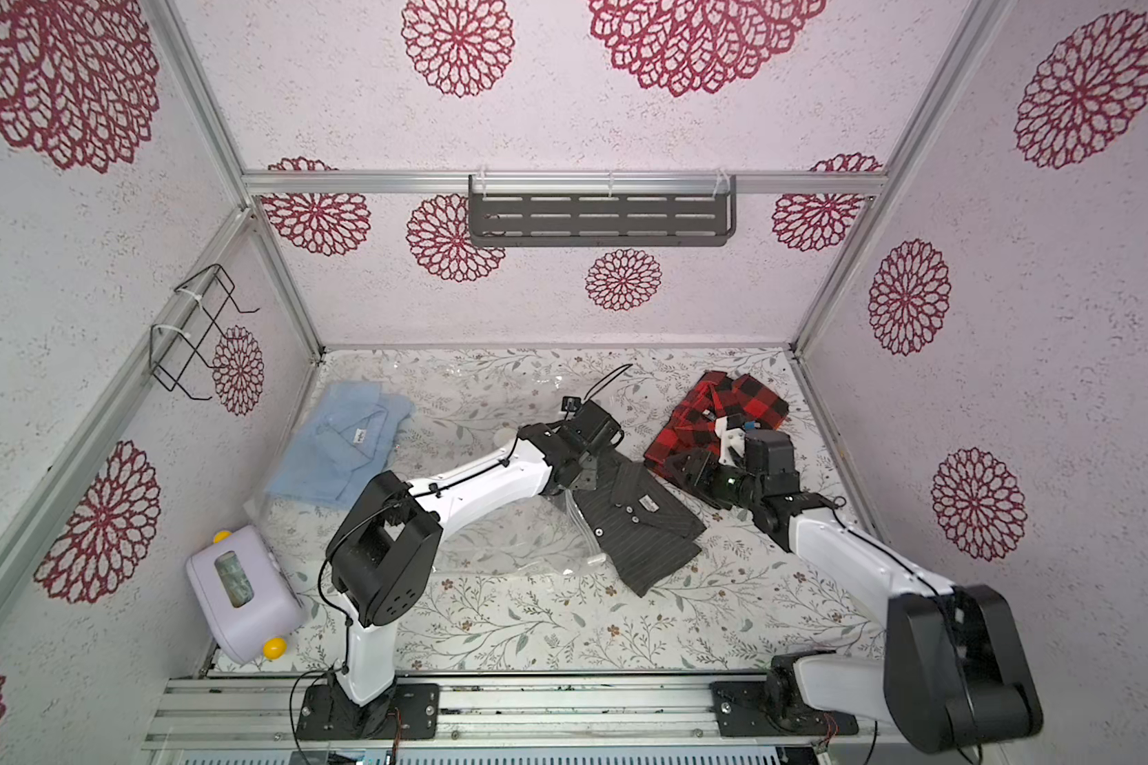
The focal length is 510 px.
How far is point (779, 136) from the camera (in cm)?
90.4
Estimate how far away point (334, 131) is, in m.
0.89
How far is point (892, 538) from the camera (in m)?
0.98
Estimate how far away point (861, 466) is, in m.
1.08
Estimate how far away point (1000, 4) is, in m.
0.73
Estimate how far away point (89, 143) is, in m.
0.64
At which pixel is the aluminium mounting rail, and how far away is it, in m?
(519, 715), 0.766 m
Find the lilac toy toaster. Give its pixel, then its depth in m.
(247, 604), 0.763 m
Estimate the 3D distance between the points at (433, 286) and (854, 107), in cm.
85.6
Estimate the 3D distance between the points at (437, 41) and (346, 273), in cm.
50.5
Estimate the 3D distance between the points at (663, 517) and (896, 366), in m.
0.53
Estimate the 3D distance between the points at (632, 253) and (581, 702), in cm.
83.9
